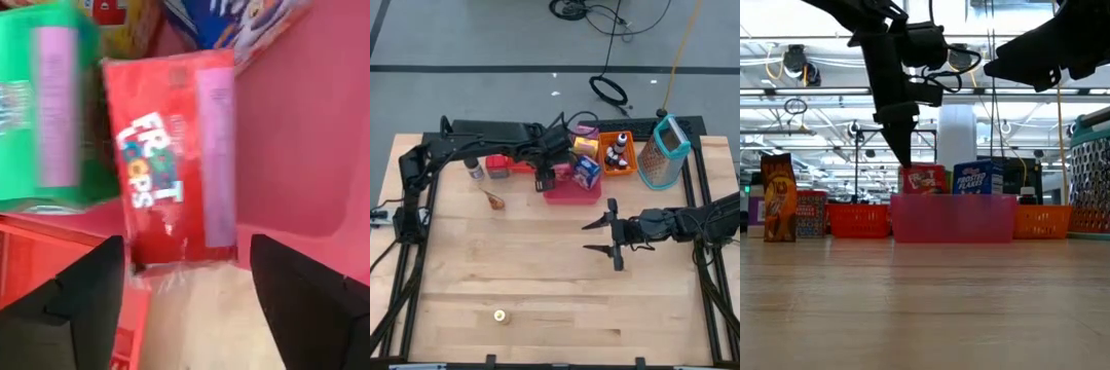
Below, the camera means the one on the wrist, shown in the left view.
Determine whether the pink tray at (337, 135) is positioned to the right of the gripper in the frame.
yes
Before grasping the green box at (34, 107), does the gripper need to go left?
yes
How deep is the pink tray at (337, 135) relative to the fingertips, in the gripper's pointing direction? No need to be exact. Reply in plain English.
Looking down the gripper's axis, the fingertips are behind the pink tray at (337, 135) by 4 in.
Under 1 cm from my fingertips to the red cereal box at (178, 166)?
no
